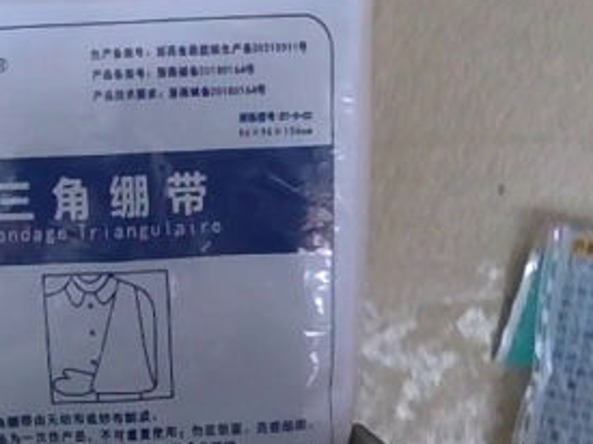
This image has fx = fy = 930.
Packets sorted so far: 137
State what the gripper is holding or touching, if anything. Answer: Nothing clearly visible
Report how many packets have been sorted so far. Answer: So far, 137 packets have been sorted.
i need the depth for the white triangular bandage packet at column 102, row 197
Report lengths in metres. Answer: 0.109 meters.
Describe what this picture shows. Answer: A white and blue packet with Chinese text and a line drawing of a shirt with an arm in a sling is on the left, with part of a teal and bluish plastic-wrapped item at the right edge, against a beige surface.
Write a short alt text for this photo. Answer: A white and blue triangular bandage packet against a beige surface.
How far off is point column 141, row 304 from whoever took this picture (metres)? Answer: 0.112 meters.
